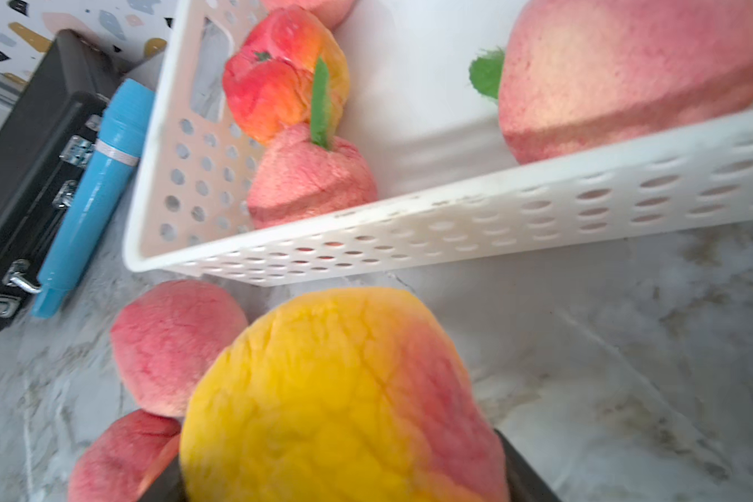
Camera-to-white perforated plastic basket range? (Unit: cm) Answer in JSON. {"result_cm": 12}
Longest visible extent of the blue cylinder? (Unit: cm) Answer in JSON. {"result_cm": 23}
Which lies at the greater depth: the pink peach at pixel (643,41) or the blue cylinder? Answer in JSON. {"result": "blue cylinder"}
